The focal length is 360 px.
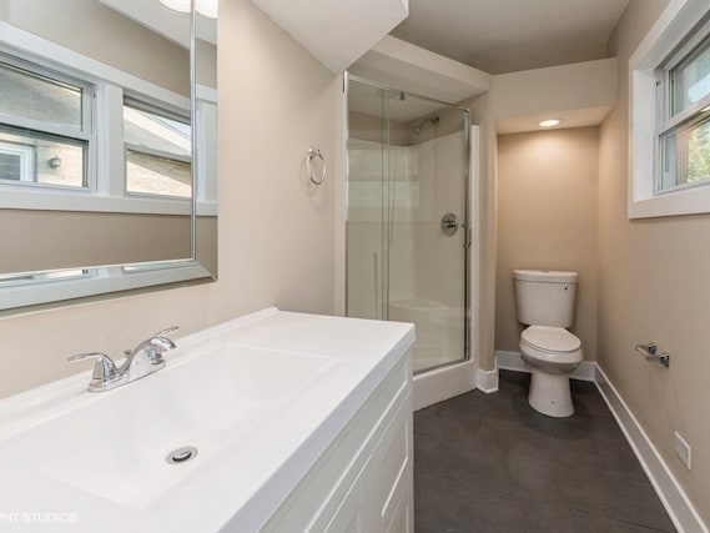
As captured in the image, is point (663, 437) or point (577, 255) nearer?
point (663, 437)

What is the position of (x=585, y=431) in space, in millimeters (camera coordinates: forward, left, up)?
(2011, -1335, -951)

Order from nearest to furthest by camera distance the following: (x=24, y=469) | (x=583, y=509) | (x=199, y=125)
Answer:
(x=24, y=469) → (x=199, y=125) → (x=583, y=509)

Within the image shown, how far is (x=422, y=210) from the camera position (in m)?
2.75

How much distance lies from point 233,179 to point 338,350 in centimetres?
70

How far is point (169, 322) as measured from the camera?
3.29 feet

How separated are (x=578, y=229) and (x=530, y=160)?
0.65m

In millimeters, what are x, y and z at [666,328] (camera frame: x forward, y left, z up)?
(1504, -1362, -272)

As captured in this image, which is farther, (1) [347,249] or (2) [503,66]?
(2) [503,66]

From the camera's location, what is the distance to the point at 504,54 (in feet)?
8.39

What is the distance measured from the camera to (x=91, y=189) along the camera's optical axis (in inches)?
32.2

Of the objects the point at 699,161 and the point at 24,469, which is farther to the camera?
the point at 699,161

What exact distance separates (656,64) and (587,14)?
600 mm

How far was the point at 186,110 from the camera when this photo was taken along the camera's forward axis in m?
1.06

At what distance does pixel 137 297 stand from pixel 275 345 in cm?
36

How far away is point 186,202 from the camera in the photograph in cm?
106

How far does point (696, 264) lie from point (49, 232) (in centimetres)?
195

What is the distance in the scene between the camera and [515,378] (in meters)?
2.75

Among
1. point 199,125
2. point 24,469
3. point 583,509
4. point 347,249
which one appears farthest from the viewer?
point 347,249

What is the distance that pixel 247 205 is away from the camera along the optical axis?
1307mm

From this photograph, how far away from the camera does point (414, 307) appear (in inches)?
107

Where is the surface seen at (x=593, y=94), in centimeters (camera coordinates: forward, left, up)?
(224, -154, 111)

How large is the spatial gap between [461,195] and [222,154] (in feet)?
6.12
